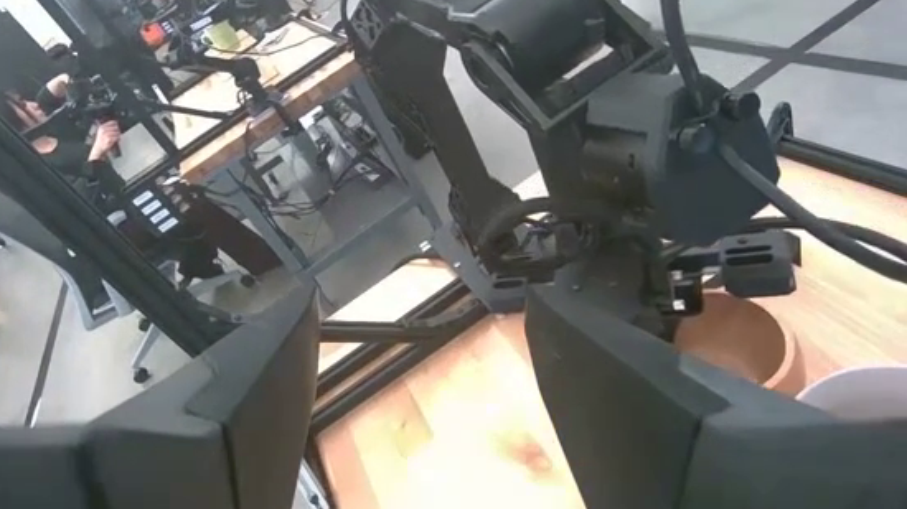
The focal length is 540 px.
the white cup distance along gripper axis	0.14 meters
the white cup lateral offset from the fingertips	right by 0.25 meters
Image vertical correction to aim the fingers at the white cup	down
